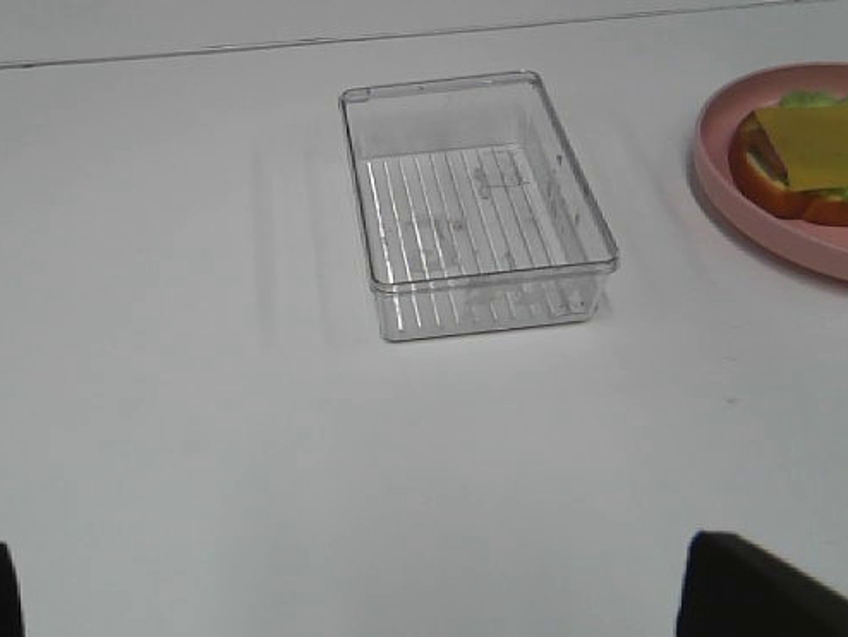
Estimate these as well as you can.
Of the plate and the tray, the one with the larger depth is the tray.
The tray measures 14 centimetres across.
